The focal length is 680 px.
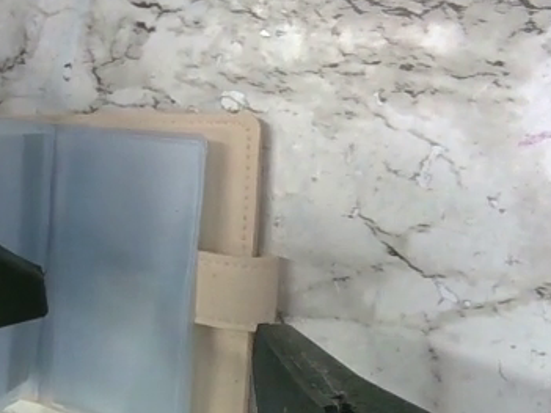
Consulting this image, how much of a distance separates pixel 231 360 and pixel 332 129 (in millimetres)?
75

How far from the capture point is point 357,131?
7.77 inches

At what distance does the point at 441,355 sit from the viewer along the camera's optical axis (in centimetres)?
19.3

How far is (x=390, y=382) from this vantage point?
0.649ft

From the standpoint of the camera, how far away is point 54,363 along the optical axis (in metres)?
0.226

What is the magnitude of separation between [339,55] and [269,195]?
0.044m

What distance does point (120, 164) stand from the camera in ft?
0.697

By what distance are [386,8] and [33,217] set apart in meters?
0.124

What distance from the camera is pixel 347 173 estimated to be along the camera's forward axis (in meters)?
0.199

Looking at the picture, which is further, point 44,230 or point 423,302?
point 44,230

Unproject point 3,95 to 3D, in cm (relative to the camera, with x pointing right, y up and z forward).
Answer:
(-9.7, 4.0, 23.4)

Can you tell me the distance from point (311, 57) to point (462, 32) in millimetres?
39

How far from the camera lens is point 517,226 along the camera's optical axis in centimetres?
18.7

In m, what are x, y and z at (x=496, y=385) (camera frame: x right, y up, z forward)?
(0.057, -0.048, 0.189)

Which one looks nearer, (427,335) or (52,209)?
(427,335)

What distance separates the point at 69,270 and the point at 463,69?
13.2 cm

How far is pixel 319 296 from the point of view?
0.203 m

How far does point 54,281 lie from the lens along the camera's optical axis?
22.3 centimetres

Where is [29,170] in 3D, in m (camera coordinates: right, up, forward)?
(-0.080, 0.012, 0.213)
